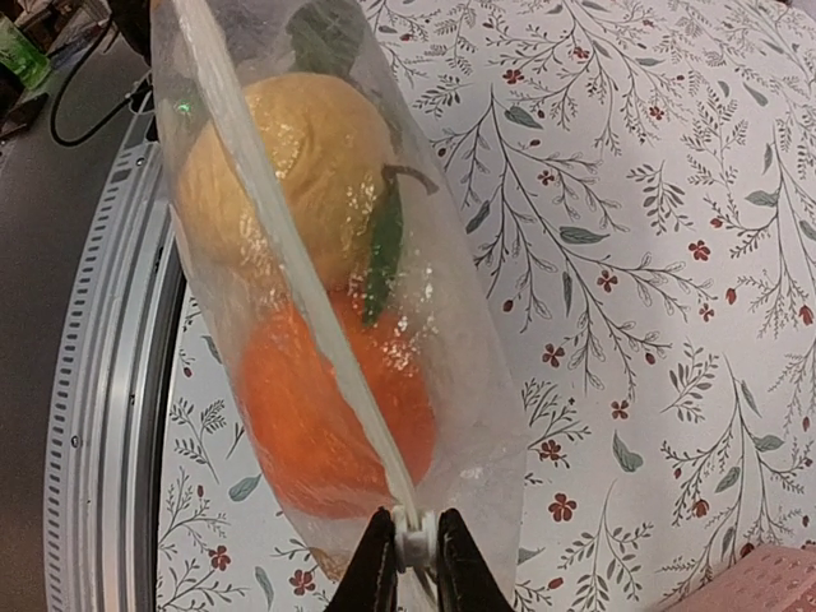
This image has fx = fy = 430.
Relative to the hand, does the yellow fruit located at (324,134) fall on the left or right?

For the yellow fruit located at (324,134), it's left.

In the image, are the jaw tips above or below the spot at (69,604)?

The jaw tips appear above the spot at (69,604) in the image.

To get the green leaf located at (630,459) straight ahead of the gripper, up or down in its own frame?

In the end effector's frame, pointing straight at the green leaf located at (630,459) requires the gripper to move down.

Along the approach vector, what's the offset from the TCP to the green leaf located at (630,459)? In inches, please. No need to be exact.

I'd say 4 inches.

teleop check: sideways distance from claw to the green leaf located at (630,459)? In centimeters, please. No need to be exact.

Roughly 13 centimeters right for the green leaf located at (630,459).

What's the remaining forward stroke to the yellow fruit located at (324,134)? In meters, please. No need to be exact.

Close to 0.07 meters.

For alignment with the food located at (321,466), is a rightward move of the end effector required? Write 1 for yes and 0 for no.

0

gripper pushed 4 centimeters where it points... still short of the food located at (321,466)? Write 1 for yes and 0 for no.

0

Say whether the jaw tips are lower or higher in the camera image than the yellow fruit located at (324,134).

In the camera image, the jaw tips appear lower than the yellow fruit located at (324,134).

